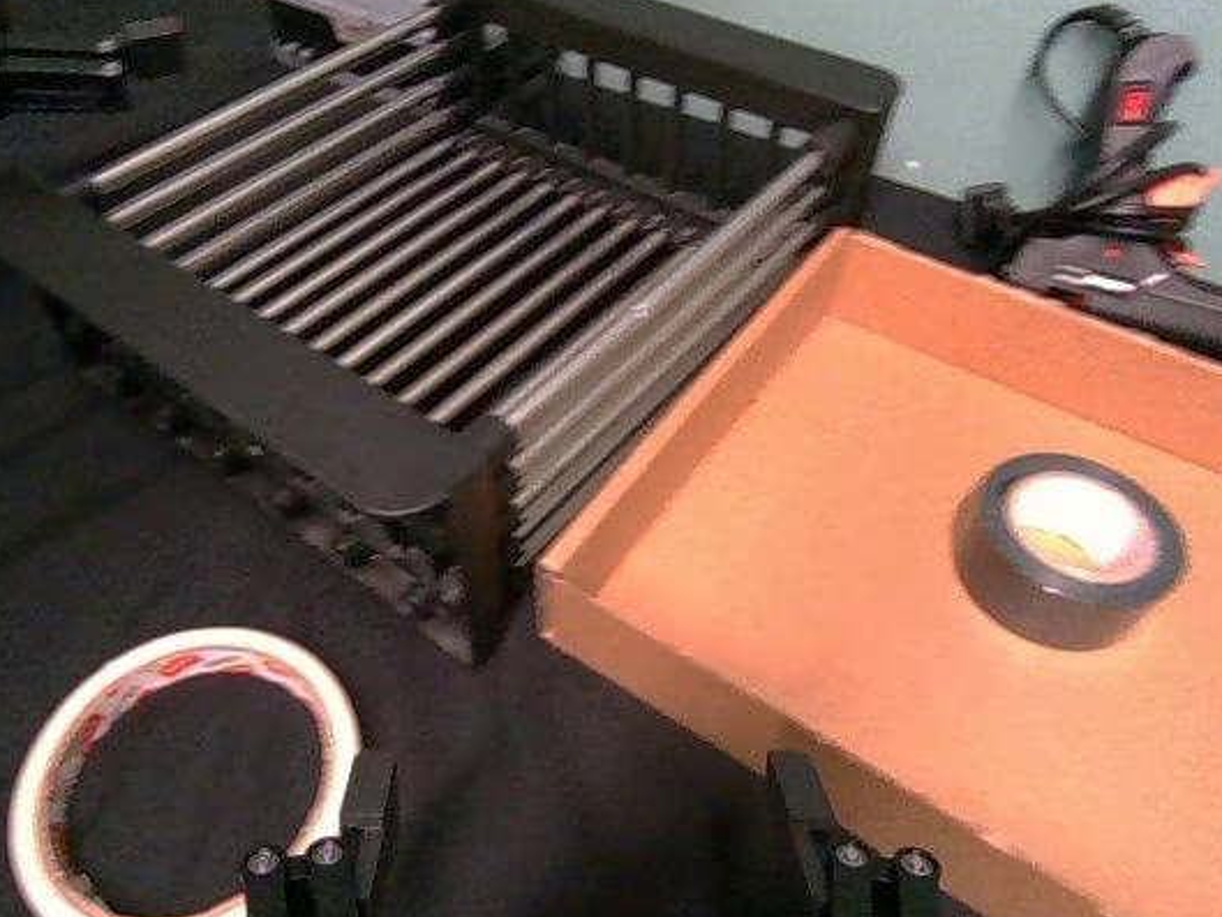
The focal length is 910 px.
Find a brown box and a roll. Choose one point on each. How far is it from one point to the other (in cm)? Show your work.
Brown box: at (758, 578), depth ≈ 29.6 cm
Roll: at (1107, 555), depth ≈ 28.9 cm
Gap in the image plane ≈ 11.1 cm
Depth gap = 29.6 - 28.9 = 0.7 cm
Distance = √(gap in the image plane² + depth gap²) = √(11.1² + 0.7²) = 11.1 cm
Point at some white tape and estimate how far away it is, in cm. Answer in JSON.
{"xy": [54, 890], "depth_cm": 22.7}
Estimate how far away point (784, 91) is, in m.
0.338
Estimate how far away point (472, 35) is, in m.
0.425
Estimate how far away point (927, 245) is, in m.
0.417
